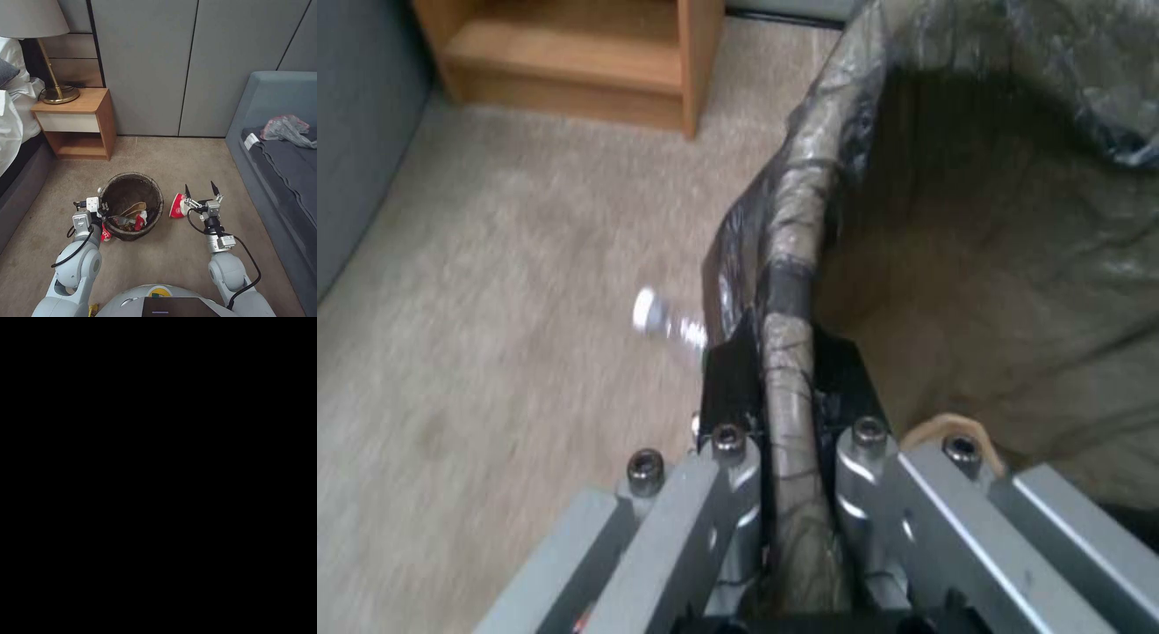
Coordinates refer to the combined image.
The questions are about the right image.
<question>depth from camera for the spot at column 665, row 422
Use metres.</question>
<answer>Its depth is about 0.440 m.</answer>
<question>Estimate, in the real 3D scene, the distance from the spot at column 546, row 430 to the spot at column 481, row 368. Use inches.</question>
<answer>3.8 in</answer>
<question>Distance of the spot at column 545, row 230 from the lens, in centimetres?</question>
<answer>54.8 cm or so.</answer>
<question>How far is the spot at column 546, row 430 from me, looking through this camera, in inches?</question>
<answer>Its depth is about 16.9 in.</answer>
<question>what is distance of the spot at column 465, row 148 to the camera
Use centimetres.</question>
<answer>Somewhere near 60.9 cm.</answer>
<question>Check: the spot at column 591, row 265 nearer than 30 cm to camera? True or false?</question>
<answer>false</answer>
